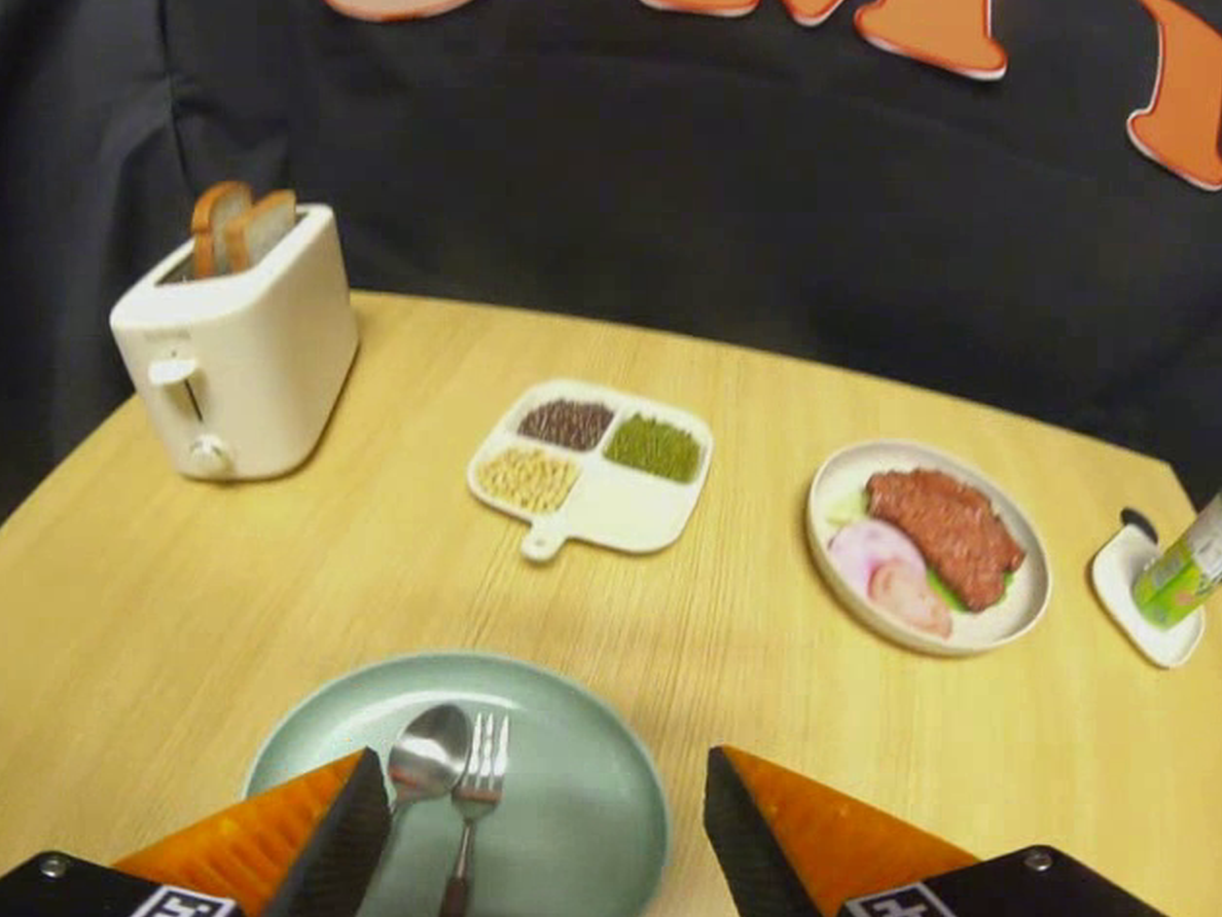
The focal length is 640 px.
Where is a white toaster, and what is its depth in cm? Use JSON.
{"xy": [240, 351], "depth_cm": 35.2}
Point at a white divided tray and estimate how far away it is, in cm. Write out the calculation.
Location: (592, 470)
Edges: (478, 448), (691, 509)
Apparent size = √((691 - 478)² + (509 - 448)²) = 222 px
Physical size ≈ 16.7 cm
Depth = focal length · physical size / apparent size = 640 · 16.7 / 222 = 48.1 cm
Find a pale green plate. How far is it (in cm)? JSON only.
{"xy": [557, 847], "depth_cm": 26.4}
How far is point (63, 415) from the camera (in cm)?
76.3
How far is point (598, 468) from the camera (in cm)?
46.4
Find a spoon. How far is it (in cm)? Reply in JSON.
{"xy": [427, 754], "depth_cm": 29.2}
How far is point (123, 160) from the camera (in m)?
0.566
